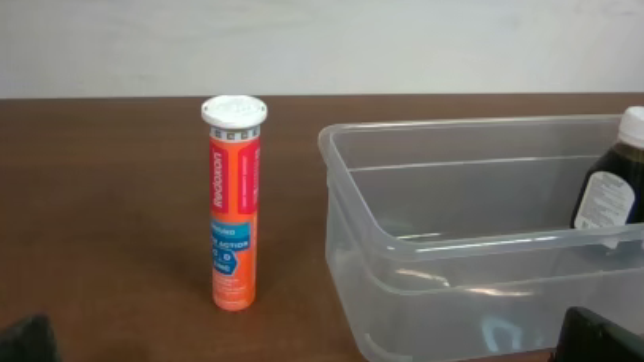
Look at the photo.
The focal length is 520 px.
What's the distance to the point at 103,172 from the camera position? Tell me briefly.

It's roughly 18.0 inches from the lens.

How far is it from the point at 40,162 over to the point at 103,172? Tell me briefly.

roughly 2.4 inches

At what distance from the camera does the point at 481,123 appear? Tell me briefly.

Approximately 14.3 inches.

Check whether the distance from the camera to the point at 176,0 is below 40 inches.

Yes.

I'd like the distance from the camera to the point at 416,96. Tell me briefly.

About 26.5 inches.

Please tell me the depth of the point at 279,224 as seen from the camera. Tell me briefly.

I'd say 16.3 inches.

